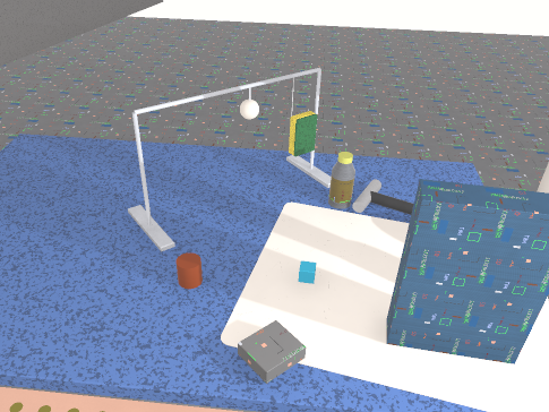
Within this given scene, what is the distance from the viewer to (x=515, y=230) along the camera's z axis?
0.637 m

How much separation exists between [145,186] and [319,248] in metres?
0.357

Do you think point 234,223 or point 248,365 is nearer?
point 248,365

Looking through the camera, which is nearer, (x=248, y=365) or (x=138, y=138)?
(x=248, y=365)

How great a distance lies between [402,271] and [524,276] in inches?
6.19

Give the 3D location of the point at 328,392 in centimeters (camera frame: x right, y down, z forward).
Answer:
(7.7, 26.7, 71.0)

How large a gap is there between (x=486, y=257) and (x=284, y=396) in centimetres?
33.5

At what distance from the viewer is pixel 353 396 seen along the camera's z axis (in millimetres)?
705

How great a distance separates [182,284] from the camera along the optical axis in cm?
87.4

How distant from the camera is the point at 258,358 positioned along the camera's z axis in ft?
2.369

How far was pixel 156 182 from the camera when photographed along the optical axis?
1168 millimetres

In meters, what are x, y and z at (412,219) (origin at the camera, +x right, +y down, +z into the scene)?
(0.190, 0.018, 0.696)

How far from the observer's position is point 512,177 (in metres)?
2.633

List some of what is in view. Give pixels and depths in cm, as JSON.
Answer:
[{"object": "box", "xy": [478, 267], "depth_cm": 67.8}, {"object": "sponge", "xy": [302, 132], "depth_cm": 111.6}, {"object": "cylinder", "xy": [189, 271], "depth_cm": 85.3}, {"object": "bottle", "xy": [342, 181], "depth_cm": 106.4}]

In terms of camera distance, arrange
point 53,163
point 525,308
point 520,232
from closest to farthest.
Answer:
point 520,232
point 525,308
point 53,163

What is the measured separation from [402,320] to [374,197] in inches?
15.84

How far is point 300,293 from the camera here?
0.876 meters

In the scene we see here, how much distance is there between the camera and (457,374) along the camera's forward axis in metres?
0.745
